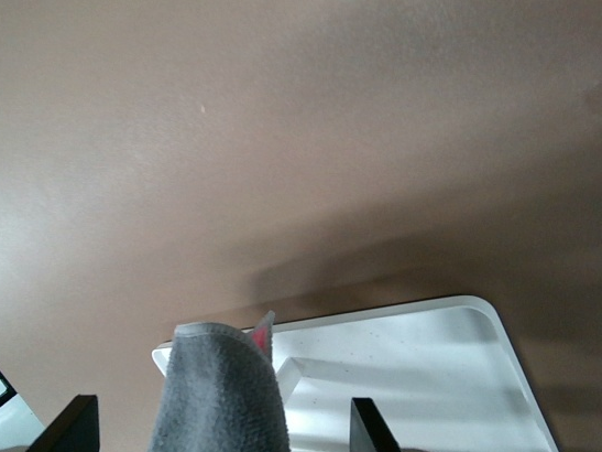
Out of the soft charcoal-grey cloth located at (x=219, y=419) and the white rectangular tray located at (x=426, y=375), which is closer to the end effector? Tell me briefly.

Closest is the soft charcoal-grey cloth.

